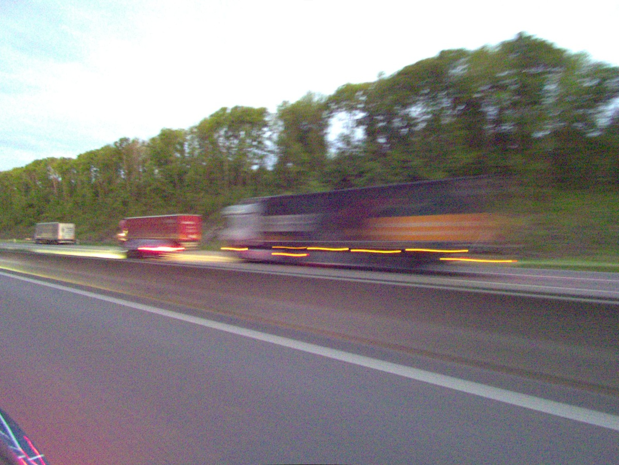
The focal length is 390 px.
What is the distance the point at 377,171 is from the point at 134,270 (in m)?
52.8

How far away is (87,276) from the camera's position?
12.0m

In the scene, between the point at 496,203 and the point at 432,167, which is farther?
the point at 432,167

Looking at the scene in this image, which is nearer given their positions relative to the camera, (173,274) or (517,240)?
(173,274)

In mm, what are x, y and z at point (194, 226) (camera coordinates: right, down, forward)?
(-13276, -679, 44472)

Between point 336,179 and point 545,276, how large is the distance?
183 feet

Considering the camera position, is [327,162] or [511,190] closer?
[511,190]

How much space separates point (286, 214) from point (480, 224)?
10621 mm

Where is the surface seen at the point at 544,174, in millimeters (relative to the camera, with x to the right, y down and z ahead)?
(29588, -7107, 48472)

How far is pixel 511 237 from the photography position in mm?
14475

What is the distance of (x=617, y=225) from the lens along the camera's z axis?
37688 millimetres

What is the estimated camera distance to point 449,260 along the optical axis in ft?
58.4

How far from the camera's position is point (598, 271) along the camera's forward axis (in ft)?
59.0

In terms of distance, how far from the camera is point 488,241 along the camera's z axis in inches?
592

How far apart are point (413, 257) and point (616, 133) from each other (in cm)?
4492

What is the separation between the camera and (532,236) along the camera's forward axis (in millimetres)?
14017

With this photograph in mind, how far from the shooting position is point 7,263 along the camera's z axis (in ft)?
61.5

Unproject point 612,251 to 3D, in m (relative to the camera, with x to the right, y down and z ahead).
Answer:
(26.17, 1.58, 33.26)

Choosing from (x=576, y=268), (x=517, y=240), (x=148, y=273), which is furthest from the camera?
(x=576, y=268)

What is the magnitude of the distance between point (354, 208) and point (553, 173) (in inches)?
1836

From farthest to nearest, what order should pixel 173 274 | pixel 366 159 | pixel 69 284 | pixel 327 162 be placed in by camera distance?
1. pixel 327 162
2. pixel 366 159
3. pixel 69 284
4. pixel 173 274

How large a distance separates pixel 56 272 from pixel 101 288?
4251mm

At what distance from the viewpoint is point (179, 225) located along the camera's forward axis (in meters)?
43.1
